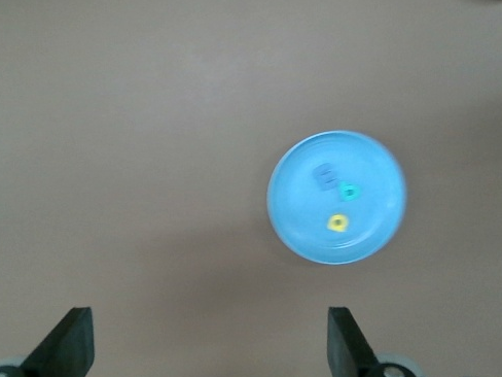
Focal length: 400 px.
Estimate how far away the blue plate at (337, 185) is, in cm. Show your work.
Real size ≈ 20.1 cm
Edge pixels: (267, 197), (405, 197)
Size in the image = 405 - 267 = 138 px
Distance from the camera = focal length · real size / size in the image = 400 · 20.1 / 138 = 58.3 cm
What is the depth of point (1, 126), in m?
0.601
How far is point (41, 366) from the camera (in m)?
0.114
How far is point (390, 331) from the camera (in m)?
0.620
